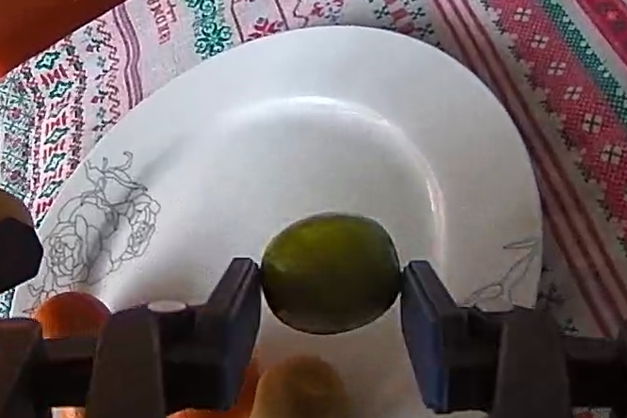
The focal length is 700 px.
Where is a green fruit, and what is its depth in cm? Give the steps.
Location: (333, 266)
Opposite edges: (316, 216), (345, 331)
Size in pixels = √((345 − 316)² + (331 − 216)²) = 119 px
Real size ≈ 2.4 cm
Distance = focal length × real size / size in pixels = 700 × 2.4 / 119 = 14.1 cm
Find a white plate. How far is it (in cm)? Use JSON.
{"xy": [291, 126], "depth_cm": 26.7}
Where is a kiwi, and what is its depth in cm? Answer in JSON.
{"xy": [301, 407], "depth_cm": 17.3}
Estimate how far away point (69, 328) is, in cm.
21.8
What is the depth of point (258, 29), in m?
0.318
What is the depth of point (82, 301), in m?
0.227
